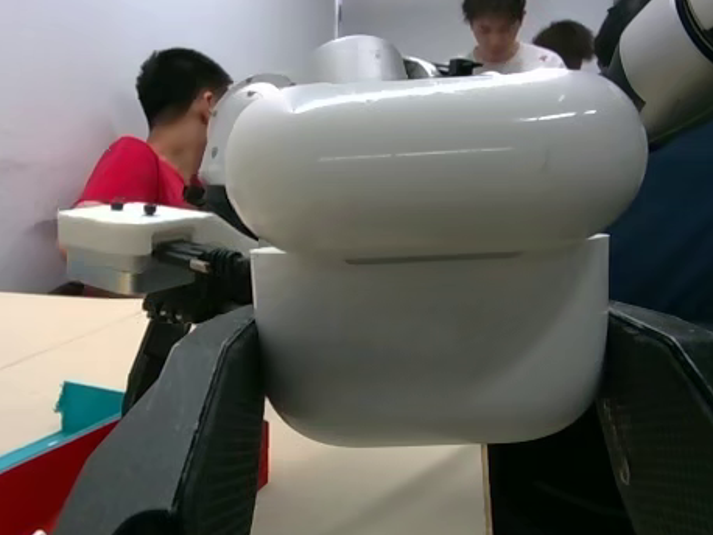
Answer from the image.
Looking through the camera, point (548,240) is about 7.9 centimeters away.
Measured from the camera, point (536,188) is 7.3 centimeters away.
From where the picture was taken, point (305,90) is about 8.1 centimeters away.
From where the picture was taken, point (399,475) is about 35.2 centimeters away.
From where the picture was taken, point (562,75) is about 7.7 centimeters away.
The distance from the camera to point (458,209) comes out to 7.5 centimeters.
